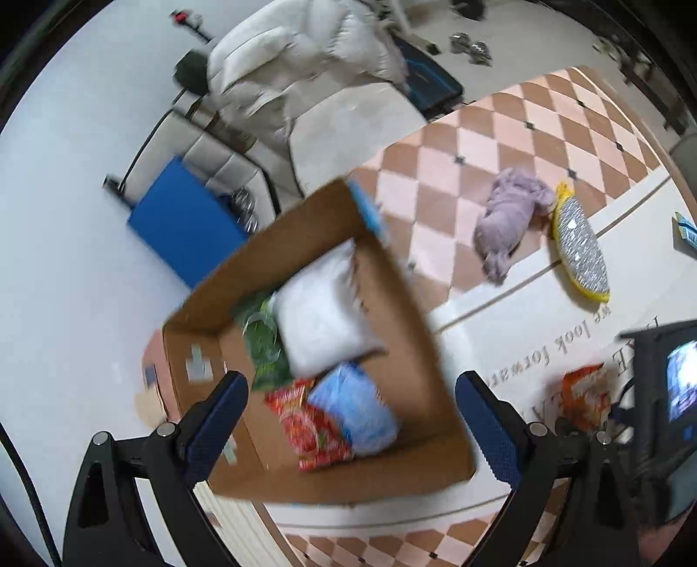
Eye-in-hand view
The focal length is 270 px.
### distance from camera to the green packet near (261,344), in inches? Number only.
11.9

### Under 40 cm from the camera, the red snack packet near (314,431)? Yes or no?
Yes.

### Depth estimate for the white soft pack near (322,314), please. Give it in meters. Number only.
0.250

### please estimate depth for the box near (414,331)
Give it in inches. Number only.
10.5

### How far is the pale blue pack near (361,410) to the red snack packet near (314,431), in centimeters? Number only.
7.4

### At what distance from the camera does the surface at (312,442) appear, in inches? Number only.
10.6

